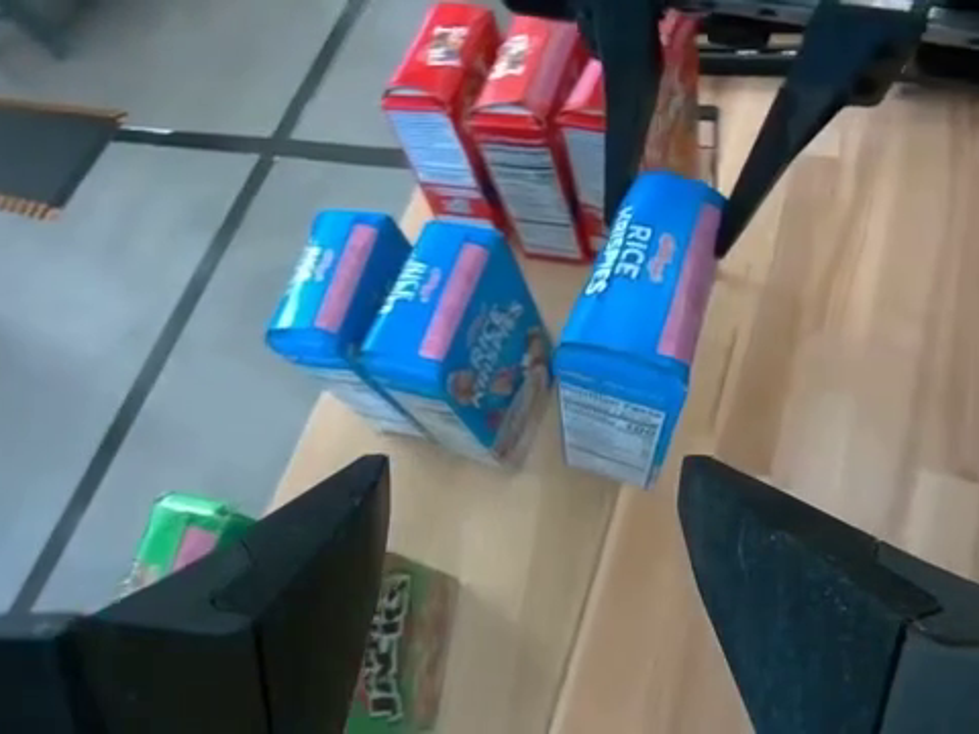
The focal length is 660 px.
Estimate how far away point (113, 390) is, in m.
1.910
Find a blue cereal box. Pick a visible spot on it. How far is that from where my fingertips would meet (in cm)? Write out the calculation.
Where the fingertips would meet: pixel (544, 488), depth ~ 11.0 cm
Blue cereal box: pixel (623, 363), depth ~ 19.2 cm
Ahead = object depth - fingertip depth = 19.2 - 11.0 = 8.2 cm
Right of the fingertips ~ 3.0 cm
Down from the fingertips ~ -2.2 cm
Straight-line distance = sqrt(ahead**2 + right**2 + down**2) = sqrt(8.2**2 + 3.0**2 + (-2.2)**2) = 9.0 cm
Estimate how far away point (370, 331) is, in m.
0.278
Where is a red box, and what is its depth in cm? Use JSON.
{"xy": [435, 82], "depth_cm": 32.7}
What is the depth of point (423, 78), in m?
0.329
